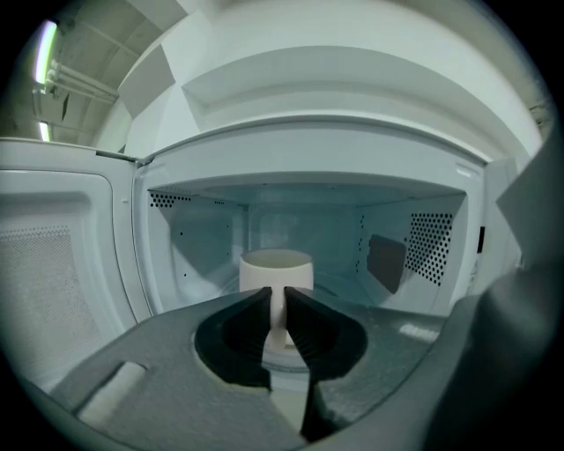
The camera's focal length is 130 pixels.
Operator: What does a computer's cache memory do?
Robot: It keeps frequently used data close at hand so the processor can get it faster.
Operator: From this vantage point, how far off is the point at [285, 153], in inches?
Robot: 2.8
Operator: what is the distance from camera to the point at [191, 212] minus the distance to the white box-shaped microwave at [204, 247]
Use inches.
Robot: -1.8
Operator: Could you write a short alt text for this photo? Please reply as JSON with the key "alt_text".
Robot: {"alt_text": "Wrist-camera view of a gripper with black fingertips reaching into an open appliance towards a pale, round item."}
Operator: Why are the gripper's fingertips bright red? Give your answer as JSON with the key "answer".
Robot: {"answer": "The gripper's fingertips aren't bright red; they are black."}
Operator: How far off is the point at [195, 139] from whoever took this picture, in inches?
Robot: 3.2
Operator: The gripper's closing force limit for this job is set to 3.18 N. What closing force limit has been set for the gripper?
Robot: 3.18 N
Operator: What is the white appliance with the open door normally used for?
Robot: Heating food and drinks
